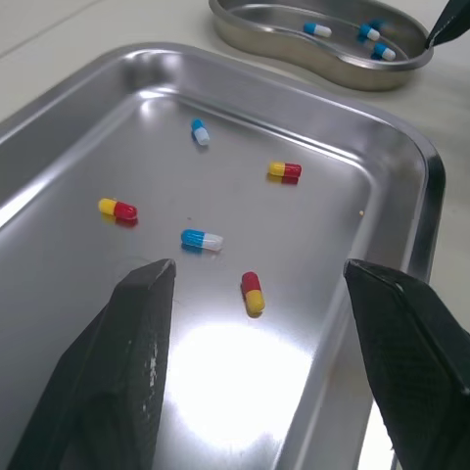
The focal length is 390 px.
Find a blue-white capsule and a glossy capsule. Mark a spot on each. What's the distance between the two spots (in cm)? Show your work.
Blue-white capsule: pixel (201, 136), depth ≈ 23.0 cm
Glossy capsule: pixel (122, 211), depth ≈ 18.8 cm
Offset in the image plane ≈ 5.8 cm
Depth offset = 23.0 - 18.8 = 4.2 cm
Straight-line distance = √(offset in the image plane² + depth offset²) = √(5.8² + 4.2²) = 7.2 cm
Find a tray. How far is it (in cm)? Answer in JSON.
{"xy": [18, 263], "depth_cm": 16.9}
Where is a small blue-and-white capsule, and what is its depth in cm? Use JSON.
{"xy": [314, 26], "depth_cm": 32.6}
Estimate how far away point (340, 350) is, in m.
0.147
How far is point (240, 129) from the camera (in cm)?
24.4
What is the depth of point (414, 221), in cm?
17.7
